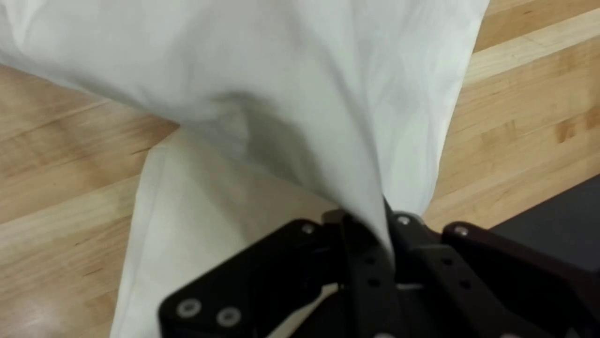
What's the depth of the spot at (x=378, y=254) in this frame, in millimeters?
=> 98
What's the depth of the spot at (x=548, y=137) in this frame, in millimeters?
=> 363
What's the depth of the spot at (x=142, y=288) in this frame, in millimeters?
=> 254
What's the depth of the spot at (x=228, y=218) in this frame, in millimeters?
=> 238
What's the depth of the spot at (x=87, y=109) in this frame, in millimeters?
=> 208
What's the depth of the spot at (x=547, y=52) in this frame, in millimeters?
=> 320
